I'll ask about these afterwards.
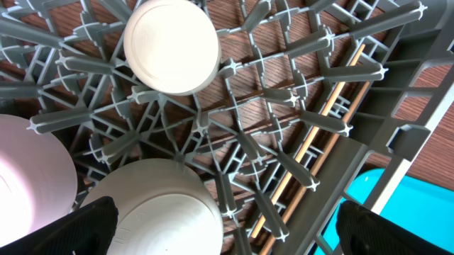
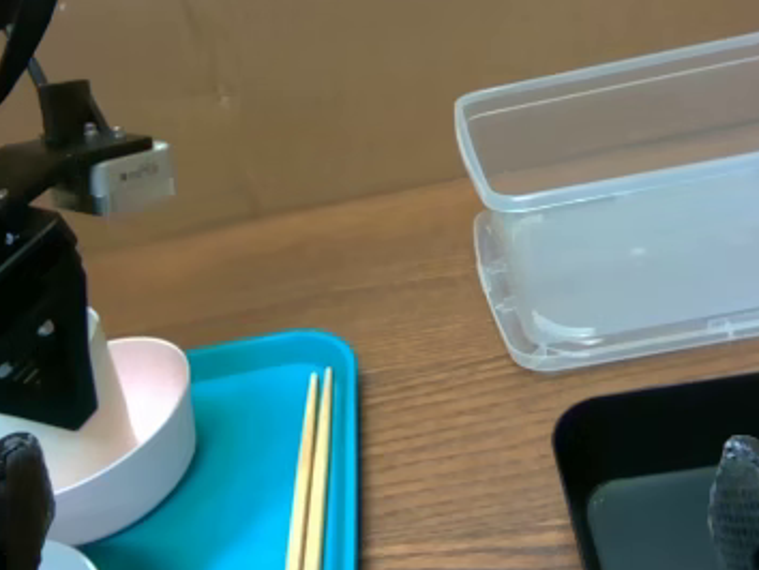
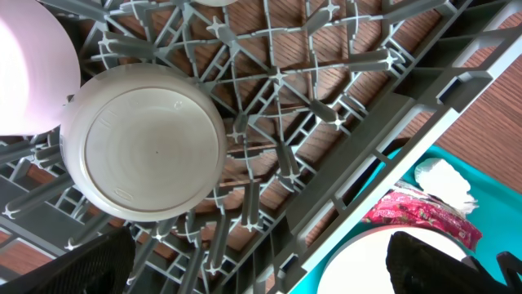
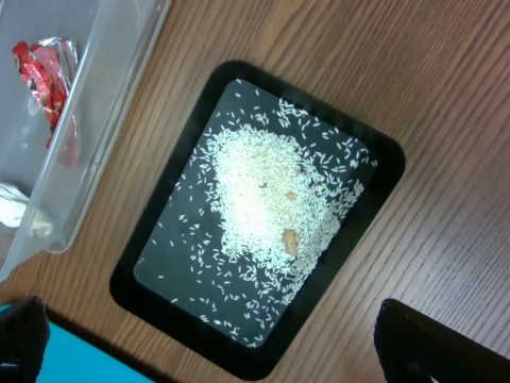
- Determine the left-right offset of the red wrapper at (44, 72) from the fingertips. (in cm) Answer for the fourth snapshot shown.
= left by 17.1
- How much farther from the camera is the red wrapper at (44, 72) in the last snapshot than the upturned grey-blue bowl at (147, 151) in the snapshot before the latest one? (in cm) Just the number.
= 17.9
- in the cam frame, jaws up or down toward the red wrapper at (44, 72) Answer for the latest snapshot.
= up
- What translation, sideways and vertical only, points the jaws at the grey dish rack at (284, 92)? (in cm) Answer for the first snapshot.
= right by 5.1 / up by 1.1
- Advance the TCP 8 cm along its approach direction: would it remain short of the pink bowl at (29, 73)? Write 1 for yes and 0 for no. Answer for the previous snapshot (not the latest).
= 1
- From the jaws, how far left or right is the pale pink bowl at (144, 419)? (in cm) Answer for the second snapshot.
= left by 12.3
